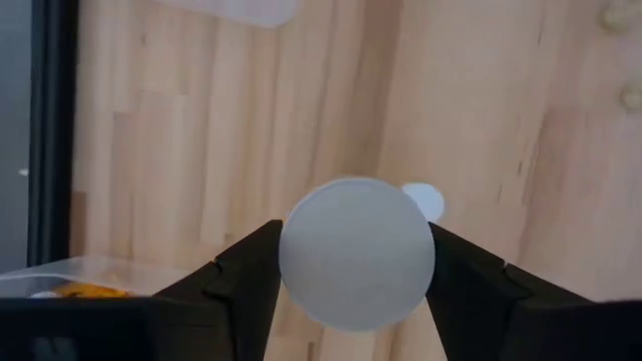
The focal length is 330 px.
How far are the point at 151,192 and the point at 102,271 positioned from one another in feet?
0.252

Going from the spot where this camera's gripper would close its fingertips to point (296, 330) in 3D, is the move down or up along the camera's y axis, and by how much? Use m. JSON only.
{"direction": "down", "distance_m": 0.105}

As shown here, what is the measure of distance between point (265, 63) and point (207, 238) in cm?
15.2

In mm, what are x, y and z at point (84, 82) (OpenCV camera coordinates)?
(-208, -88, 280)

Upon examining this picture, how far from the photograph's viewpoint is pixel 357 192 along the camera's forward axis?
9.0 centimetres

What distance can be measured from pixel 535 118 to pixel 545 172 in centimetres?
4.0

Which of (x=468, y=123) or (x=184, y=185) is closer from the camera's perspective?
(x=468, y=123)

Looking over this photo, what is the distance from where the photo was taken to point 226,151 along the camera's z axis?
26.7 cm

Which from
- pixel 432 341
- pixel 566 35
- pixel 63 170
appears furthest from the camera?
pixel 63 170

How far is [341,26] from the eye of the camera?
24.4 centimetres

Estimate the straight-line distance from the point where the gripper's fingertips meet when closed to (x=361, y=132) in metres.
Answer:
0.153

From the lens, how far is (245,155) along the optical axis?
0.868 ft

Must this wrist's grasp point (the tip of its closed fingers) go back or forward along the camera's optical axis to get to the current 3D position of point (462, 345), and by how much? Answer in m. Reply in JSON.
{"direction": "back", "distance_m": 0.033}

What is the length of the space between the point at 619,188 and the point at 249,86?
0.283m

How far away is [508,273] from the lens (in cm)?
7.0

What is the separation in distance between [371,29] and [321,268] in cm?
20.8

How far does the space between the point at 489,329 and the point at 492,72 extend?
218 mm

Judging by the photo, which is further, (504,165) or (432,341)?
(432,341)

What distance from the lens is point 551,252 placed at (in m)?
0.240

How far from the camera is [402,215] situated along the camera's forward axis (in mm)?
89

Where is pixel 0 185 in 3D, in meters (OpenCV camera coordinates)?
(-0.279, 0.001, 0.278)

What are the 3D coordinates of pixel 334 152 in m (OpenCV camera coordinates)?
(0.009, -0.024, 0.254)

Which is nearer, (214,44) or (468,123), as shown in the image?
(468,123)

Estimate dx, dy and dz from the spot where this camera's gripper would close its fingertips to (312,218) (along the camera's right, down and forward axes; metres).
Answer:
(-0.013, -0.009, -0.018)

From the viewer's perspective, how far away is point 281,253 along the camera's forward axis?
93 millimetres

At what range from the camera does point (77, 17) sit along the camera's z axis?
27.7 cm

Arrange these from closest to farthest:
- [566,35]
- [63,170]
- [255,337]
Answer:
[255,337] < [566,35] < [63,170]
